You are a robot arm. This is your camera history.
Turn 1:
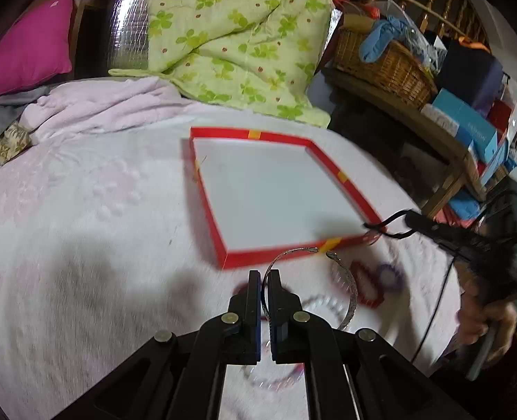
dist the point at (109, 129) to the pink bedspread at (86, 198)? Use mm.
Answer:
about 252mm
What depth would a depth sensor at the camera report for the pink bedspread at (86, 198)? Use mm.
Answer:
about 203mm
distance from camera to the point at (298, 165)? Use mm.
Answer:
about 392mm
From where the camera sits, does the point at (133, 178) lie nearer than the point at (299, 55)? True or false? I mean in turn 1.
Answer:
true
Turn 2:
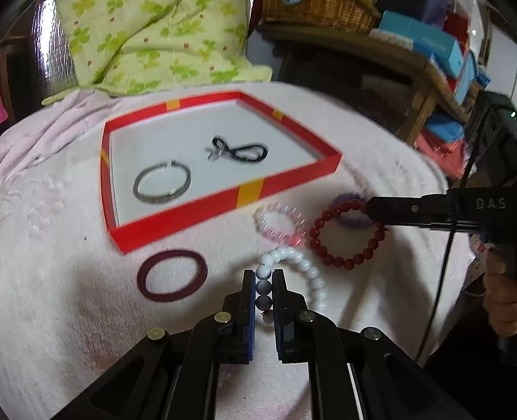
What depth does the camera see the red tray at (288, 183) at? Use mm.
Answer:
about 218mm
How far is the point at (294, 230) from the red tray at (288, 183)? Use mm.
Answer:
about 55mm
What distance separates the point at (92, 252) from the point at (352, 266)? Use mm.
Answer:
about 238mm
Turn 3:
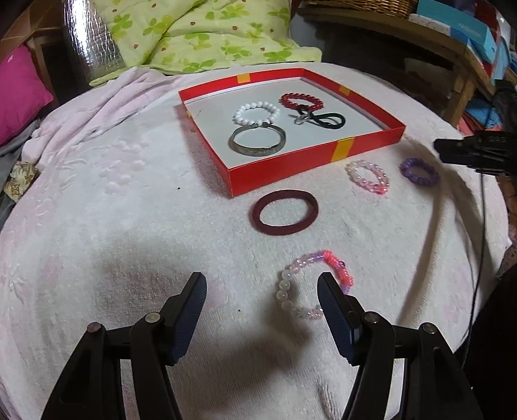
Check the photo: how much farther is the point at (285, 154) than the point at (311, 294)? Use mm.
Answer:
about 42mm
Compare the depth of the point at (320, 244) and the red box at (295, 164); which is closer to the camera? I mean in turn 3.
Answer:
the point at (320, 244)
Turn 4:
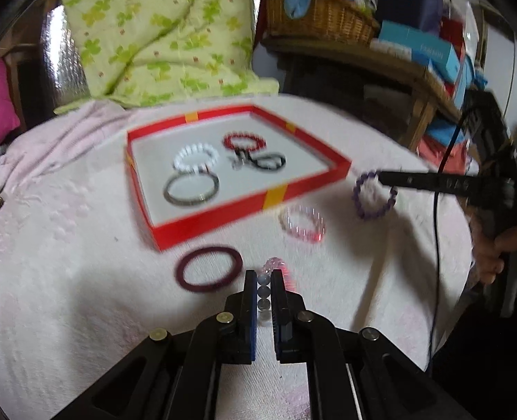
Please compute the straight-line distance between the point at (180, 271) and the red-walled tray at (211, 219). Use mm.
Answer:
about 53mm
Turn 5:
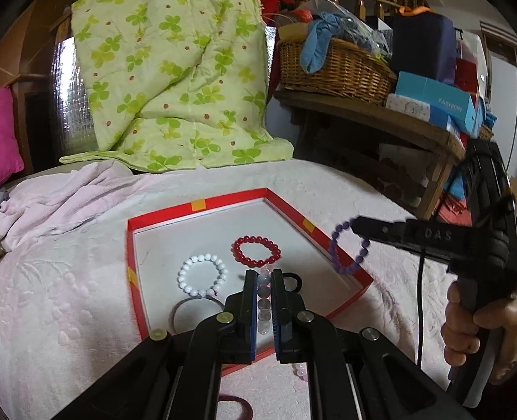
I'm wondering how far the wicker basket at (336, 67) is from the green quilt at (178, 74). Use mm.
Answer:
about 571mm
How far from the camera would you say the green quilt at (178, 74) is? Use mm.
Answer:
about 648mm
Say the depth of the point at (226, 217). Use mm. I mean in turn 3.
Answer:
about 180mm
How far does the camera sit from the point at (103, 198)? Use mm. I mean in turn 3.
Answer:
about 200mm
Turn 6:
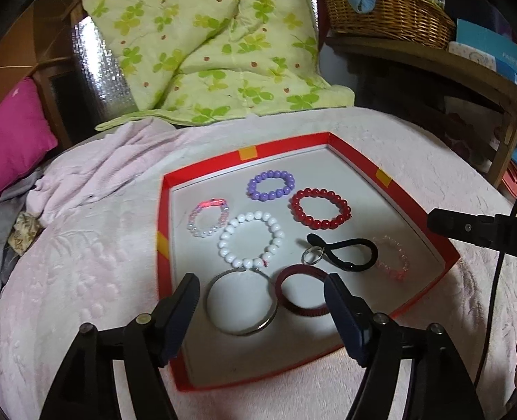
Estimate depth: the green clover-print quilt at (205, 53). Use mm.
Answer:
about 566mm
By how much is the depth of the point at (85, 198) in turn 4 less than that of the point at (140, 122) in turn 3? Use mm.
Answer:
104mm
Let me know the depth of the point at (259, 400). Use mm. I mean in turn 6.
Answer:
about 105mm
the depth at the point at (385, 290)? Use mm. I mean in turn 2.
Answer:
about 154mm
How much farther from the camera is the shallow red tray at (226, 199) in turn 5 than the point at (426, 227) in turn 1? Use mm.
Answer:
208mm
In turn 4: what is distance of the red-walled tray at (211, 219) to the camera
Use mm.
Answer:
about 188mm
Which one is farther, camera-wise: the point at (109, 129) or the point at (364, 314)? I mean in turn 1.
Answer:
the point at (109, 129)
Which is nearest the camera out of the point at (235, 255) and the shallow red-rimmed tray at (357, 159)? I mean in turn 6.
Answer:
the point at (235, 255)
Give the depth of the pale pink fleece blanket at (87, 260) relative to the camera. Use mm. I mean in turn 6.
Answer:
about 211mm
